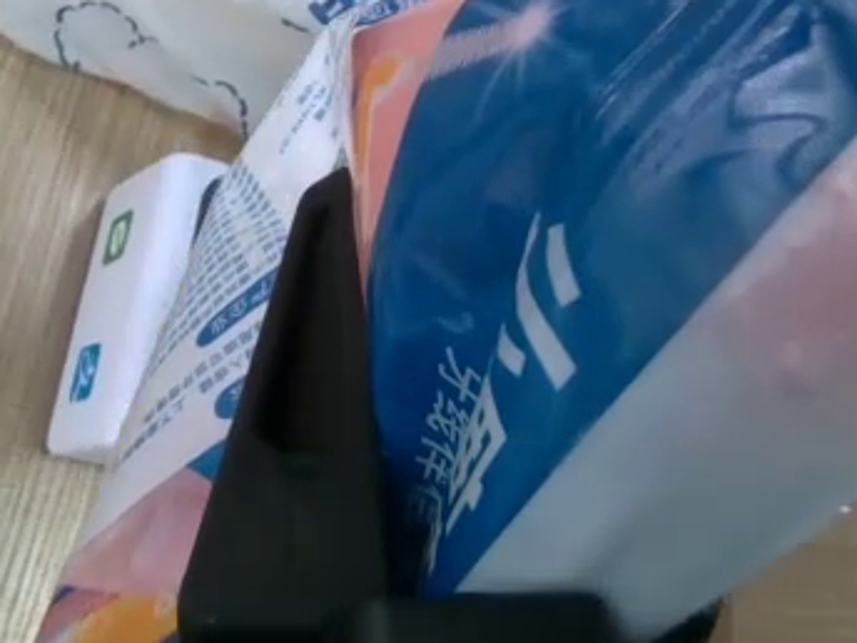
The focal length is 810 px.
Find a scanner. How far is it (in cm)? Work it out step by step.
Pixel: (128, 300)
Edge pixels: (57, 453), (179, 153)
Apparent size = √((179 − 57)² + (453 − 153)²) = 324 px
True size ≈ 9.7 cm
Depth = focal length × true size / apparent size = 810 × 9.7 / 324 = 24.2 cm
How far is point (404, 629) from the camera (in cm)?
5.9
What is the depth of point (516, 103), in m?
0.063
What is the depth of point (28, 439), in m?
0.249
